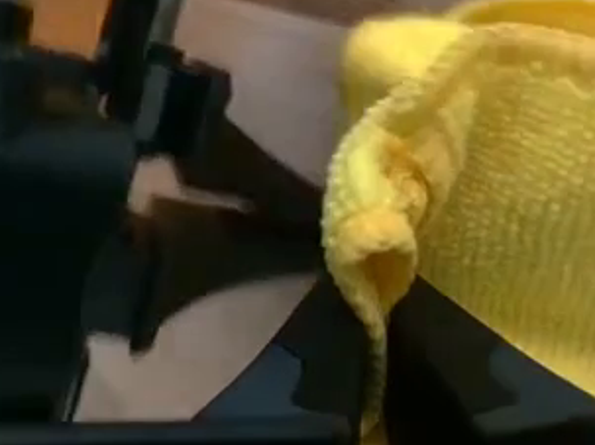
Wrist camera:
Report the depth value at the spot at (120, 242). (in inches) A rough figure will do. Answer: 5 inches
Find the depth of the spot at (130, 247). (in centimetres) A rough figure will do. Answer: 14 centimetres
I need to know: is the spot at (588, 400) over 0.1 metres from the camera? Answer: No
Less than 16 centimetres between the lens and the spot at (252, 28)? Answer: No
